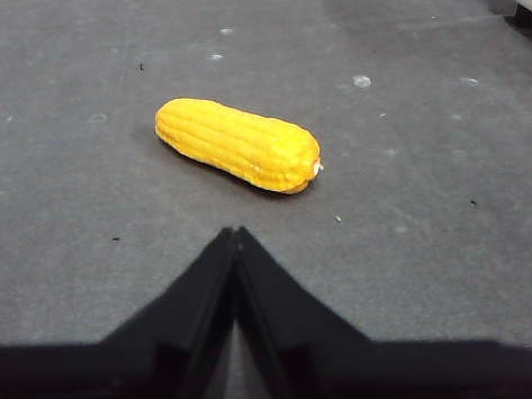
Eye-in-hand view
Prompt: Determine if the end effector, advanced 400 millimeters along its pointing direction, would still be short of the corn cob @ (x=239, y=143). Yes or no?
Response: no

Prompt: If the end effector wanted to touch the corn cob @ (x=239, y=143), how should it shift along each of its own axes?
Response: right 3 millimeters; down 42 millimeters; forward 195 millimeters

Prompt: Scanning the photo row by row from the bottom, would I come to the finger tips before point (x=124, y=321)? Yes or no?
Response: no

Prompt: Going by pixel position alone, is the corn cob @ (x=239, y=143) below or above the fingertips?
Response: above

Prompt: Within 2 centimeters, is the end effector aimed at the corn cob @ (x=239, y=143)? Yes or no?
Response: no

